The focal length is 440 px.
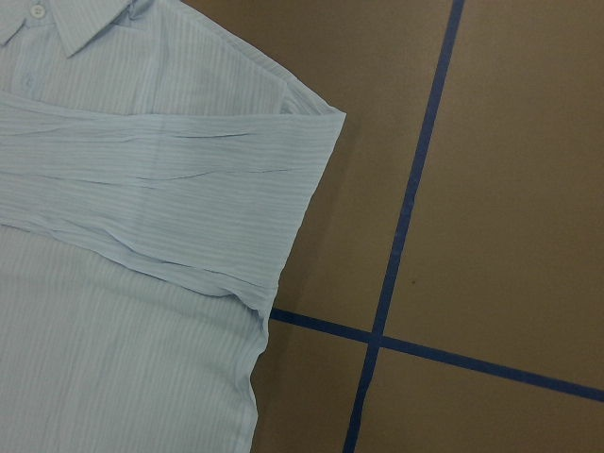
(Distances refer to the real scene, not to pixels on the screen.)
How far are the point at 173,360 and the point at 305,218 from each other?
17.1 cm

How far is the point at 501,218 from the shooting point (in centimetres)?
38.6

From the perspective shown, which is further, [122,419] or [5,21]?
[5,21]

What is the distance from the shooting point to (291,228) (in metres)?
0.377

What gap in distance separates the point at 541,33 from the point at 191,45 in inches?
12.59

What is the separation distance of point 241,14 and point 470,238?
0.961 ft

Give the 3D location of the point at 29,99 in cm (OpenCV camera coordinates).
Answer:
(-25.5, -11.7, 40.6)

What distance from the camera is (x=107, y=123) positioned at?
40.1cm

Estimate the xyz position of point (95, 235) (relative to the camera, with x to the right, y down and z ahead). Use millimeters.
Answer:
(-186, 9, 391)

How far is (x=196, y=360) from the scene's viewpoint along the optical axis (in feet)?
1.257

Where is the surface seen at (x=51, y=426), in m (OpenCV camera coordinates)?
(-0.224, 0.179, 0.387)

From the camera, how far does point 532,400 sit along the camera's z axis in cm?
37.4

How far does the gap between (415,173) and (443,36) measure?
0.423 ft

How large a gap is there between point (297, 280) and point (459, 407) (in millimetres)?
177

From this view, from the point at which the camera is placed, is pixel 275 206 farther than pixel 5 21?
No

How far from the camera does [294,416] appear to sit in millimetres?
381

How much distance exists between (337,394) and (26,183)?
1.115 ft

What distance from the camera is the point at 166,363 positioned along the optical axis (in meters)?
0.385

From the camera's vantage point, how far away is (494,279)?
382 millimetres

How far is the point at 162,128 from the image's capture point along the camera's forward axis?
399 millimetres

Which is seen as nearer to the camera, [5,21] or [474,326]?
[474,326]
